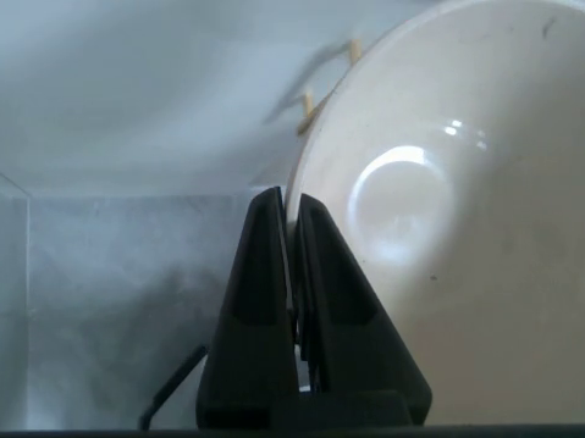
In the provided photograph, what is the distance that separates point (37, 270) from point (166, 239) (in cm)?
27.7

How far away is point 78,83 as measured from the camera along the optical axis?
35.1 cm

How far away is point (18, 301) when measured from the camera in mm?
753

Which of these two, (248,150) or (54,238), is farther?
(54,238)

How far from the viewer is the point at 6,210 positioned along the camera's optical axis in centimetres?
68.6

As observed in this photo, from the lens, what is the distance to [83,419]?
31.83 inches

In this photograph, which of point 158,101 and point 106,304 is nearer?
point 158,101

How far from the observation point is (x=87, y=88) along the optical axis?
36.2 cm

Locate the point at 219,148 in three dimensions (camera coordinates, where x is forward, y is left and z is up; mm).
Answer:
(546, 102, 98)

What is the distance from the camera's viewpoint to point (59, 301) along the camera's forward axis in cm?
80.2

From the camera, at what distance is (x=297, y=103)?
17.45 inches

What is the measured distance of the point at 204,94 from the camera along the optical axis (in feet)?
1.313

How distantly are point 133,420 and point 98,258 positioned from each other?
372 millimetres

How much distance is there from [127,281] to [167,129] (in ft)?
1.667

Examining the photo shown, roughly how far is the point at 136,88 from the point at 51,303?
635mm

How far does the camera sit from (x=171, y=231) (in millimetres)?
903

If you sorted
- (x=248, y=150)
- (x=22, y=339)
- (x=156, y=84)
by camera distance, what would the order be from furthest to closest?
1. (x=22, y=339)
2. (x=248, y=150)
3. (x=156, y=84)

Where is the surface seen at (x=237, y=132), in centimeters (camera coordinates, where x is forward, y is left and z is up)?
(50.0, 7.0, 10.9)

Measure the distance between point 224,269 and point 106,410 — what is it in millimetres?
400

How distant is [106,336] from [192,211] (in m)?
0.335

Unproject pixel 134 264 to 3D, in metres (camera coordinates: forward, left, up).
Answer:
(0.865, 0.354, -0.102)

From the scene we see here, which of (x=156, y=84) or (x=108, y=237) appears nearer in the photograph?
(x=156, y=84)

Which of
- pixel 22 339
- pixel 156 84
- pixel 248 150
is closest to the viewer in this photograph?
pixel 156 84
